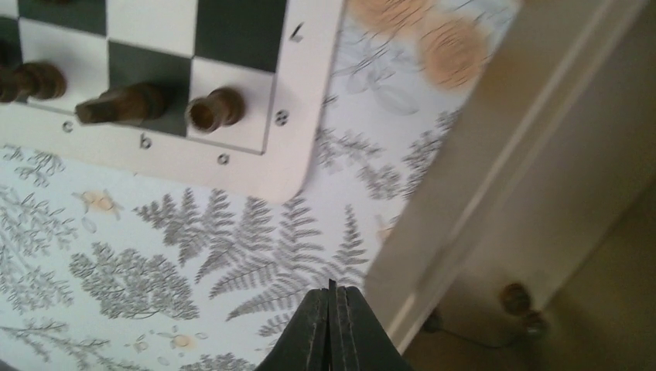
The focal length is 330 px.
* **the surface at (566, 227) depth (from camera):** 170 mm
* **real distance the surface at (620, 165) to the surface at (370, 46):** 132 mm
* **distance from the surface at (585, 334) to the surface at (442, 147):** 115 mm
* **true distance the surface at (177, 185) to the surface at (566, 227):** 200 mm
